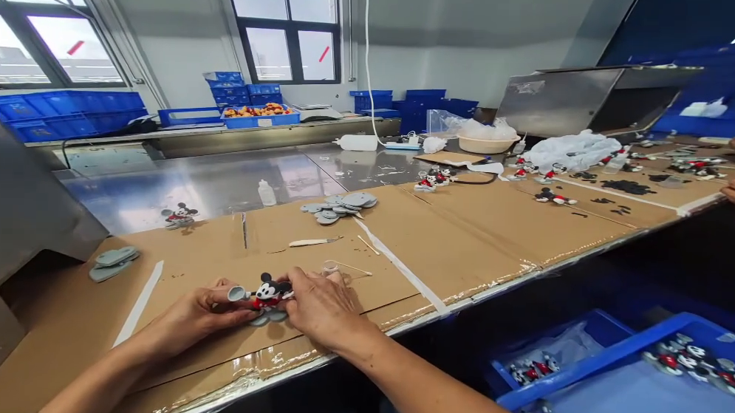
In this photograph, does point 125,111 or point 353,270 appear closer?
point 353,270

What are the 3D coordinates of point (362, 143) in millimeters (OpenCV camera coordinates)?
(-29, -390, 1060)

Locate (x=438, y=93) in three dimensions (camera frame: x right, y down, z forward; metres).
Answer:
(1.002, -2.141, 3.329)

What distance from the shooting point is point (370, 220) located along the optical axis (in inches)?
20.17

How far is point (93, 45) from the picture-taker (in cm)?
267.4

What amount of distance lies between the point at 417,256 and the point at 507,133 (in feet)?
3.107

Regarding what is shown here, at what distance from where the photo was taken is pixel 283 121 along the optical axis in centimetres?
114.7

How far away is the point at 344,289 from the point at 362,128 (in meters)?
1.423

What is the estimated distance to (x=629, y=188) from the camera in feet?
2.395

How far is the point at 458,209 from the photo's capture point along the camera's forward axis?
580 millimetres

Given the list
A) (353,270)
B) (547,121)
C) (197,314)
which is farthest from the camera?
(547,121)

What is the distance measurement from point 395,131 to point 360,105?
207.9cm

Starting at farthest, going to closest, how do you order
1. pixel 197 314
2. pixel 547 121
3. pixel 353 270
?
pixel 547 121 > pixel 353 270 > pixel 197 314

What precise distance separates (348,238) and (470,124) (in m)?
0.916

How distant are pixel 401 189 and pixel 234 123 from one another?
3.282 ft

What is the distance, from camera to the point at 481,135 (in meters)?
0.986

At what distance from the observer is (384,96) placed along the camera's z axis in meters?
3.033

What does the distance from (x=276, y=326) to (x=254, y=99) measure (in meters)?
3.051

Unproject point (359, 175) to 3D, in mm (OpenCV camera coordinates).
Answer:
(-43, -206, 1152)

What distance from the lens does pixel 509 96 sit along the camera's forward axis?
1.122m

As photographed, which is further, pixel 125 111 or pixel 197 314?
pixel 125 111

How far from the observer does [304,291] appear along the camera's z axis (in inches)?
10.14
